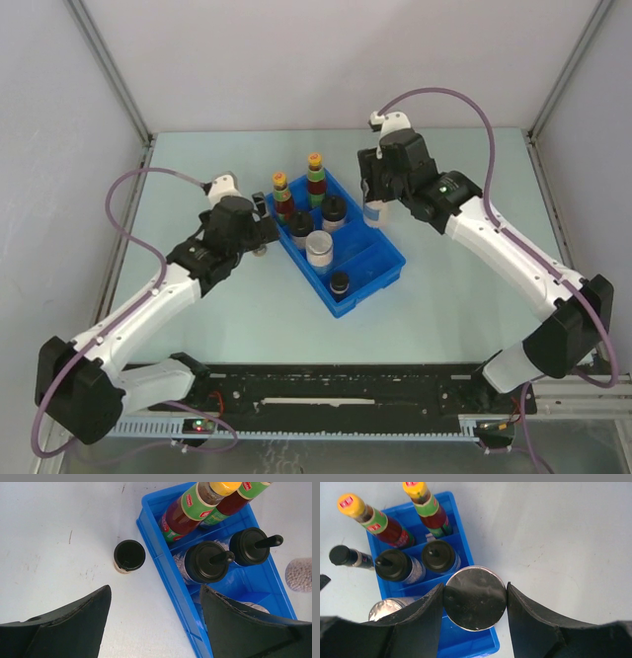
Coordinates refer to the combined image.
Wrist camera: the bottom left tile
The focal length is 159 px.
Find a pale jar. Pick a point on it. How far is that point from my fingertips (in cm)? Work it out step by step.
Where the fingertips would meet: pixel (155, 589), depth ≈ 14.9 cm
Pale jar: pixel (299, 574), depth ≈ 24.6 cm
Forward = object depth − fingertip depth = 24.6 − 14.9 = 9.7 cm
Right of the fingertips ≈ 22.5 cm
Down from the fingertips ≈ -1.1 cm
Distance = √(forward² + right² + down²) = √(9.7² + 22.5² + (-1.1)²) = 24.5 cm
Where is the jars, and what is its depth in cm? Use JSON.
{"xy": [205, 562], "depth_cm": 22.1}
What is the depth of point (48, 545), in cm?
27.0
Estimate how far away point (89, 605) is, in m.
0.10
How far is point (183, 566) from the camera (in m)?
0.24
